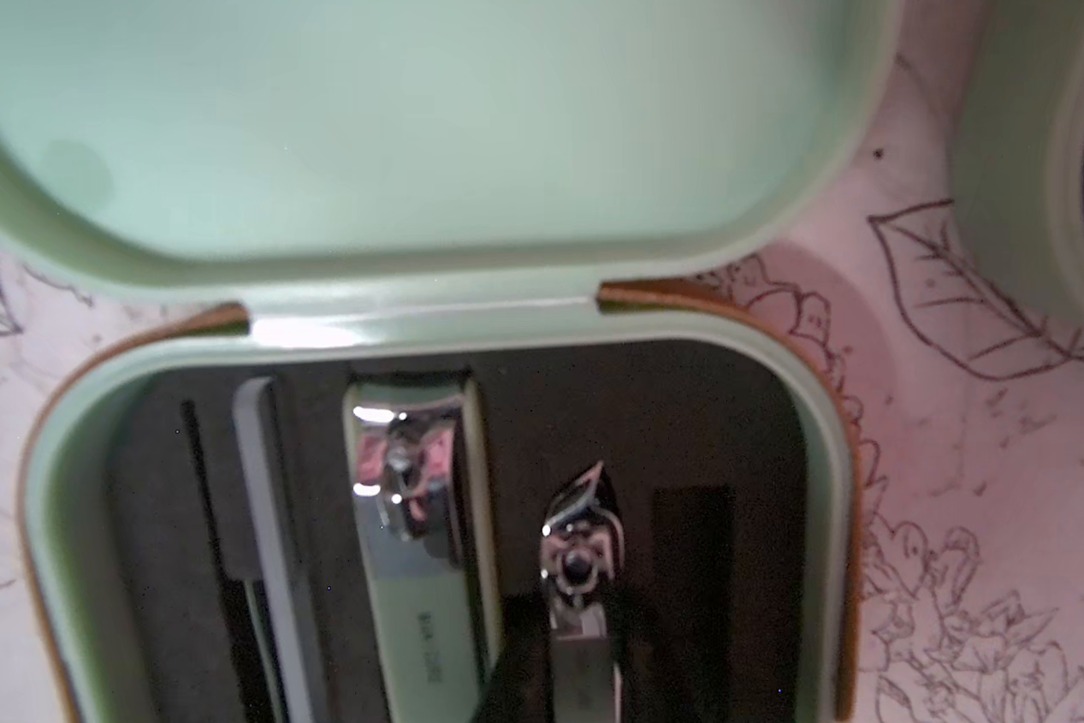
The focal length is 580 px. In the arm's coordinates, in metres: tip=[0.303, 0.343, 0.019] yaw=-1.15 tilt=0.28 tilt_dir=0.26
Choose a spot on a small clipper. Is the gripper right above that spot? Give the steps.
Small clipper: pixel (577, 566)
Going straight down, the gripper lands at: (588, 614)
Error right in the image ≈ -0.002 m
Error up in the image ≈ 0.016 m
Image right, in the arm's axes = (cos(yaw), sin(yaw)) = (cos(-1.15), sin(-1.15)) = (0.408, -0.913)
Image up, in the arm's axes = (-sin(yaw), cos(yaw)) = (0.913, 0.408)
Move = error right · image right + error up · image up = -0.002 · (0.408, -0.913) + 0.016 · (0.913, 0.408) = (0.014, 0.008) m
Goal = tip + move = (0.303, 0.343) + (0.014, 0.008) = (0.317, 0.351) m
Length of the move = √(0.014² + 0.008²) = 0.016 m
Lined up (within 0.02 m)? 0.016 < 0.02, so yes
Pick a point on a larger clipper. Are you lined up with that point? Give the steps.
Larger clipper: pixel (429, 613)
Going straight down, the gripper lands at: (588, 614)
Error right in the image ≈ -0.024 m
Error up in the image ≈ 0.011 m
Image right, in the arm's axes = (cos(yaw), sin(yaw)) = (cos(-1.15), sin(-1.15)) = (0.408, -0.913)
Image up, in the arm's axes = (-sin(yaw), cos(yaw)) = (0.913, 0.408)
Move = error right · image right + error up · image up = -0.024 · (0.408, -0.913) + 0.011 · (0.913, 0.408) = (0.000, 0.026) m
Goal = tip + move = (0.303, 0.343) + (0.000, 0.026) = (0.303, 0.369) m
Length of the move = √(0.000² + 0.026²) = 0.026 m
Lined up (within 0.02 m)? 0.026 ≥ 0.02, so no
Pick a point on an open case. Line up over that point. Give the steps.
Open case: pixel (831, 524)
Going straight down, the gripper lands at: (588, 614)
Error right in the image ≈ 0.037 m
Error up in the image ≈ 0.022 m
Image right, in the arm's axes = (cos(yaw), sin(yaw)) = (cos(-1.15), sin(-1.15)) = (0.408, -0.913)
Image up, in the arm's axes = (-sin(yaw), cos(yaw)) = (0.913, 0.408)
Move = error right · image right + error up · image up = 0.037 · (0.408, -0.913) + 0.022 · (0.913, 0.408) = (0.035, -0.025) m
Goal = tip + move = (0.303, 0.343) + (0.035, -0.025) = (0.338, 0.318) m
Length of the move = √(0.035² + (-0.025)²) = 0.043 m
Already lined up (within 0.02 m)? 0.043 ≥ 0.02, so no
